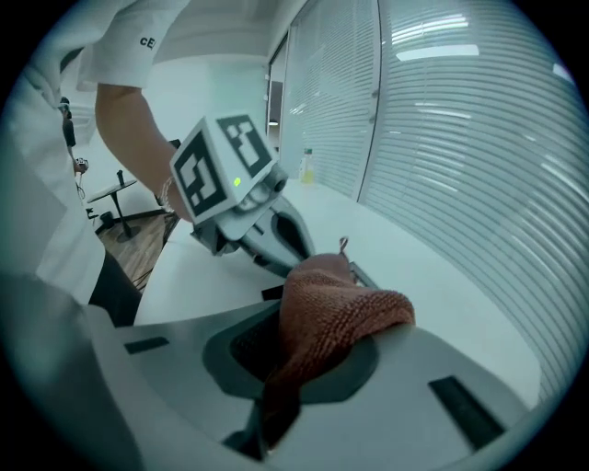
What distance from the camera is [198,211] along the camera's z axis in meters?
0.10

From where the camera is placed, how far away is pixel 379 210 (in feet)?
1.53

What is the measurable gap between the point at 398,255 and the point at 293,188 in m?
0.51

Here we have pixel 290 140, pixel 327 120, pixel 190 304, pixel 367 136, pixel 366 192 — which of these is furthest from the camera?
pixel 290 140

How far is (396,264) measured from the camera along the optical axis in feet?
0.77

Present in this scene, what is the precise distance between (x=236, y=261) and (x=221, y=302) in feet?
0.25

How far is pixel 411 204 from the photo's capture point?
1.143ft

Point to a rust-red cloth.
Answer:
[335, 308]

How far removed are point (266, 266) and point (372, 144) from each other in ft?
1.77

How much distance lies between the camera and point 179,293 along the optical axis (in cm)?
15.1

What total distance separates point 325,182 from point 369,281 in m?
0.68

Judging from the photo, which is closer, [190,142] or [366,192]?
[190,142]

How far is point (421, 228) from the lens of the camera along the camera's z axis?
1.064 feet

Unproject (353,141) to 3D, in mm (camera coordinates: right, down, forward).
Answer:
(250, -394, 506)

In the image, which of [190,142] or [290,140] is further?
[290,140]

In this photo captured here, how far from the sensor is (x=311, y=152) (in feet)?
2.11

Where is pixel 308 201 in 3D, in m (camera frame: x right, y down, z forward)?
(0.048, -0.114, 0.486)

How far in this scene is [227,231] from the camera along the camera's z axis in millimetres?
106
